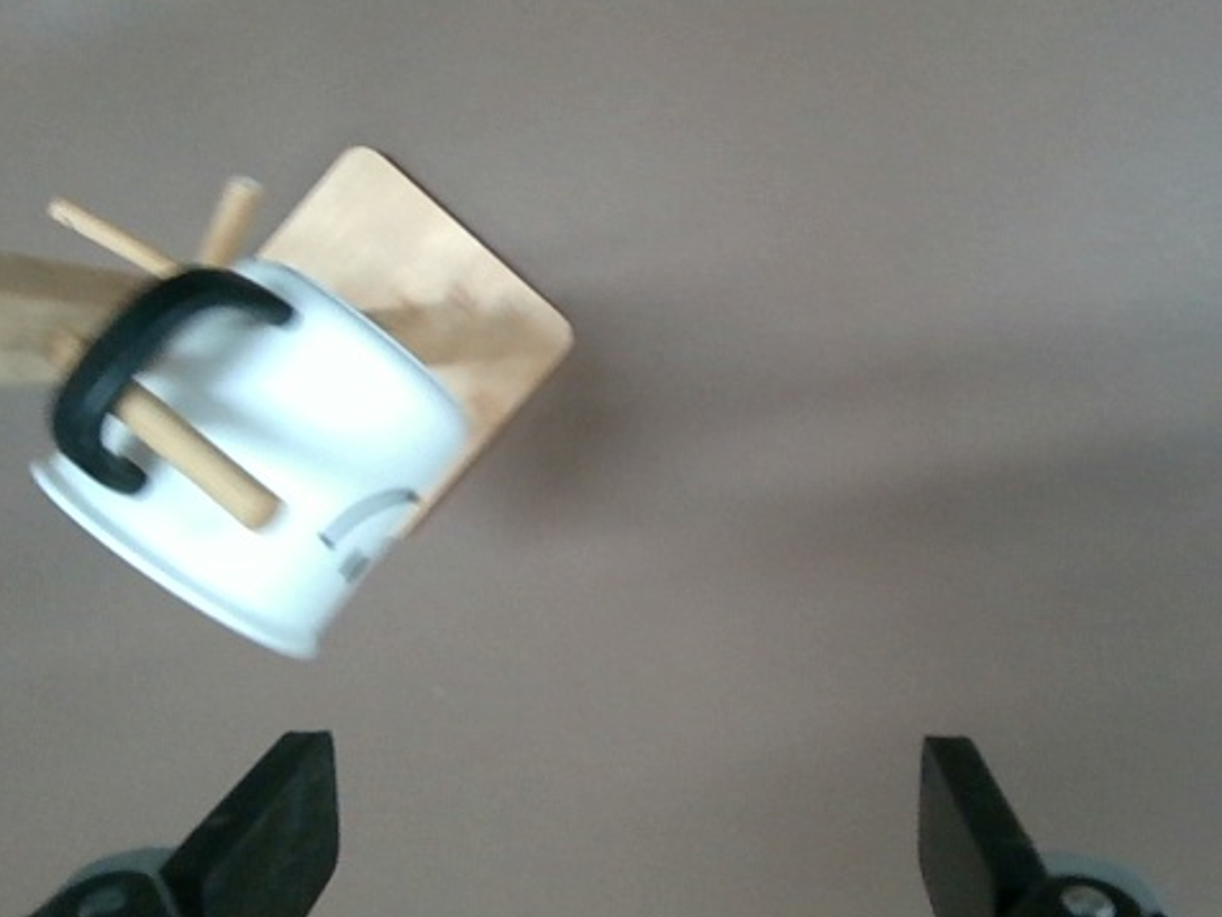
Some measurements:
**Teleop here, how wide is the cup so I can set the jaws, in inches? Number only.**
3.8

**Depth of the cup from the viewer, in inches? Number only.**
10.4

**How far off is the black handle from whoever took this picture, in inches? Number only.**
9.3

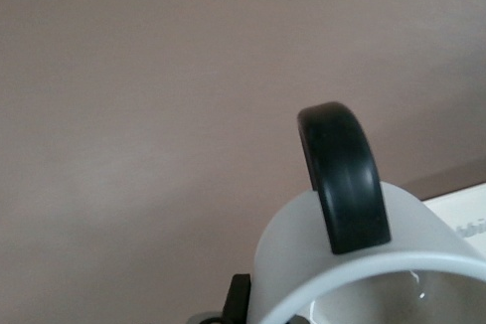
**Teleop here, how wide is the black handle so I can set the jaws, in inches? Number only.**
0.7

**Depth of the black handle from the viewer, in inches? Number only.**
3.9

